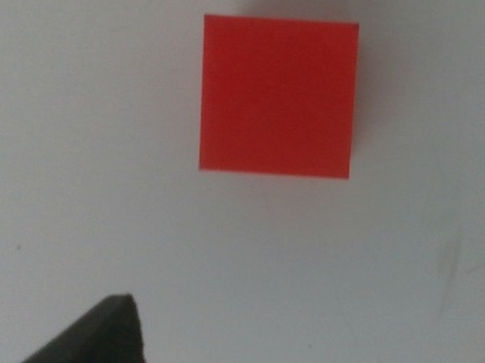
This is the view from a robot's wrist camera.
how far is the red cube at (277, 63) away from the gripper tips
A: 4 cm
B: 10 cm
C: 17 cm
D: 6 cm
B: 10 cm
